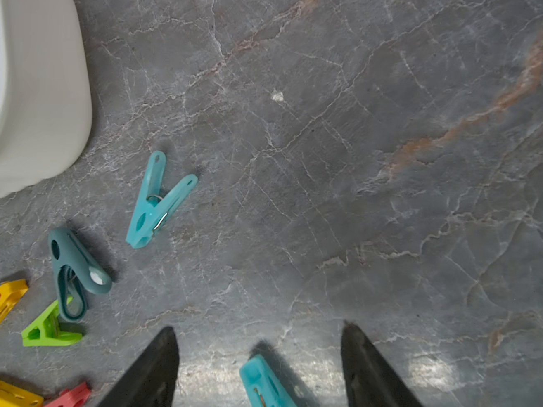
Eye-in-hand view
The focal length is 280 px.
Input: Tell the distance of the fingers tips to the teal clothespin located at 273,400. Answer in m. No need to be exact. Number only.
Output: 0.07
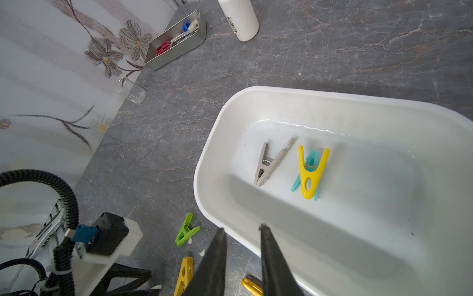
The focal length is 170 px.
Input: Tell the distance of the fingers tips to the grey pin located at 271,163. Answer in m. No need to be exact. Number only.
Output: 0.14
